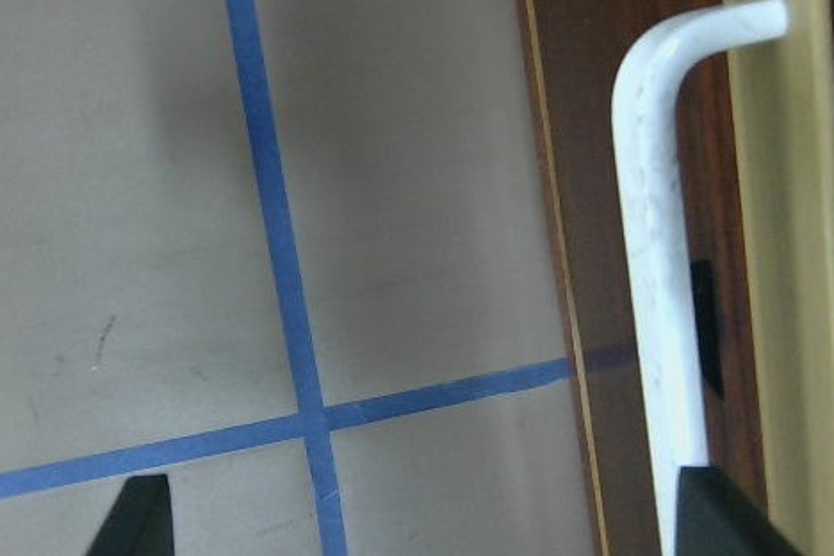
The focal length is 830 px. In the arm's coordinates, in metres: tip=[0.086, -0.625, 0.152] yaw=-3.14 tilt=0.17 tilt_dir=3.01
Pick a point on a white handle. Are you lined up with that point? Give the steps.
White handle: pixel (653, 72)
Going straight down, the gripper lands at: (321, 289)
Gap right in the picture ≈ 0.045 m
Gap up in the picture ≈ 0.079 m
Picture right, in the arm's axes = (cos(yaw), sin(yaw)) = (cos(-3.14), sin(-3.14)) = (-1.000, -0.002)
Picture up, in the arm's axes = (-sin(yaw), cos(yaw)) = (0.002, -1.000)
Move = gap right · picture right + gap up · picture up = 0.045 · (-1.000, -0.002) + 0.079 · (0.002, -1.000) = (-0.045, -0.079) m
Target = tip + move = (0.086, -0.625) + (-0.045, -0.079) = (0.041, -0.704) m
Distance to move = √((-0.045)² + (-0.079)²) = 0.091 m
Lined up (within 0.02 m)? 0.091 ≥ 0.02, so no
